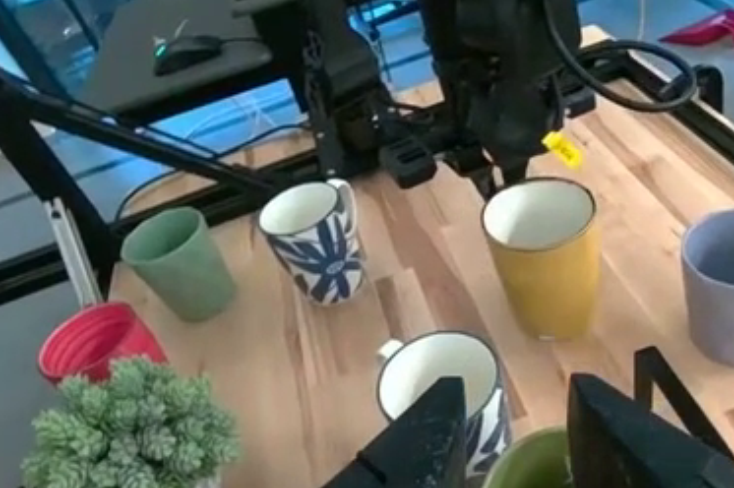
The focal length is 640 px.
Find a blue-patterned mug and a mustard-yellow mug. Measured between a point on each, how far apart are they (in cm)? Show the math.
Blue-patterned mug: pixel (307, 221), depth ≈ 64.4 cm
Mustard-yellow mug: pixel (538, 215), depth ≈ 56.0 cm
Gap across the image ≈ 22.1 cm
Depth gap = 64.4 - 56.0 = 8.4 cm
Distance = sqrt(gap across the image^2 + depth gap^2) = sqrt(22.1^2 + 8.4^2) = 23.6 cm
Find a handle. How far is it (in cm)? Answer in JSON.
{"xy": [337, 183], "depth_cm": 64.6}
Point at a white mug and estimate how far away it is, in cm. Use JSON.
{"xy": [447, 353], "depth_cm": 45.8}
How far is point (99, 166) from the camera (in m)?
2.747
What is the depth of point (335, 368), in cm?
60.9
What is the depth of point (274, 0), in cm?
99.8
